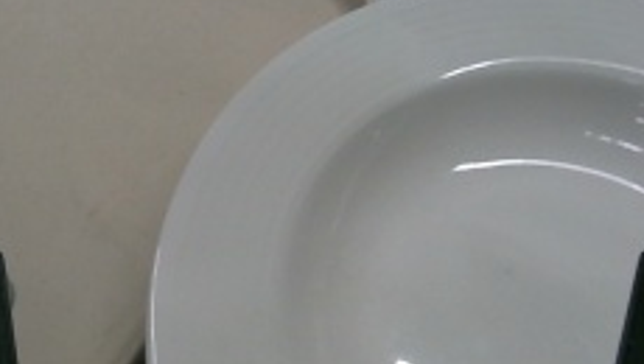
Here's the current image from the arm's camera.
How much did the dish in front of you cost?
I can't tell what the dish cost from this photo.
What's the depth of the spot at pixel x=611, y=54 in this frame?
About 191 millimeters
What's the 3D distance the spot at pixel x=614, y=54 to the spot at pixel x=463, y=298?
About 86 millimeters
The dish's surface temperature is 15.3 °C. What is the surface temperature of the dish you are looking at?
The dish's surface temperature is 15.3 °C.
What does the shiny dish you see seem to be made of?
Glazed ceramic or porcelain
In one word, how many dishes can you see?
One
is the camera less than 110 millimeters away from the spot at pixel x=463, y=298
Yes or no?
No
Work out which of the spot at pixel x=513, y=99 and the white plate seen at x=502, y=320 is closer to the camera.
The white plate seen at x=502, y=320
